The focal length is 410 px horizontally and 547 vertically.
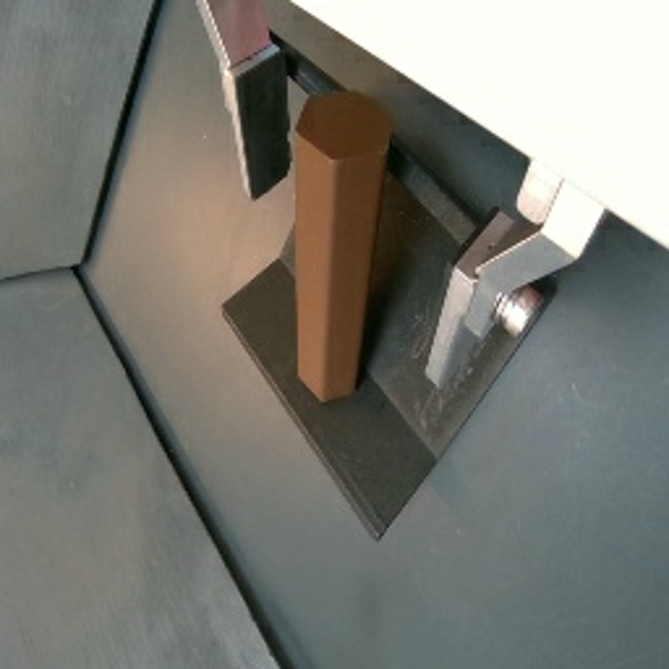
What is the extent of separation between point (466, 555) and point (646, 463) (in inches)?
3.17

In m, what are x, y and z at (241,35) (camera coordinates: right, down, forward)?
(-0.028, -0.074, 0.134)

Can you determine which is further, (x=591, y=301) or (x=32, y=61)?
(x=32, y=61)

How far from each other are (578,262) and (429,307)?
0.06 metres

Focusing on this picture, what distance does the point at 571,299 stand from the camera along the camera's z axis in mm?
165

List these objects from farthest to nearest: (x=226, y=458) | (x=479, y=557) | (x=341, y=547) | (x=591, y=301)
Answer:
1. (x=226, y=458)
2. (x=341, y=547)
3. (x=479, y=557)
4. (x=591, y=301)

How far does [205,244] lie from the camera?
0.28 m

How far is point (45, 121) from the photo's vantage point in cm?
30.4

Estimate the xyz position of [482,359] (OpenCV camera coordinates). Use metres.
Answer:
(0.068, 0.008, 0.179)

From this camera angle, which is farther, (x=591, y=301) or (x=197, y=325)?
(x=197, y=325)

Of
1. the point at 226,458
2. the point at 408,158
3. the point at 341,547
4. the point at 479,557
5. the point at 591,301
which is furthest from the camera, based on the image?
the point at 226,458

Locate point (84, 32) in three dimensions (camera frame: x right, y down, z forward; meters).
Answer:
(-0.169, -0.158, 0.282)

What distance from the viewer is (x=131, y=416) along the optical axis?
310 millimetres

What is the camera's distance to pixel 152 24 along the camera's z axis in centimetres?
29.1

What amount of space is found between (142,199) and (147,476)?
15.6cm

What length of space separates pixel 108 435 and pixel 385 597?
21.9cm

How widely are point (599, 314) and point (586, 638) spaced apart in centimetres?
10.2

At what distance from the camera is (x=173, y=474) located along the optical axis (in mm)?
294

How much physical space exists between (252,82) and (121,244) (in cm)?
23.6

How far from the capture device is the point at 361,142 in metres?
0.12

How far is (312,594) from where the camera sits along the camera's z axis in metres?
0.25

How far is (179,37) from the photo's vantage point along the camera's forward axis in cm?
27.6

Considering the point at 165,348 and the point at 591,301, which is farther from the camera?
the point at 165,348
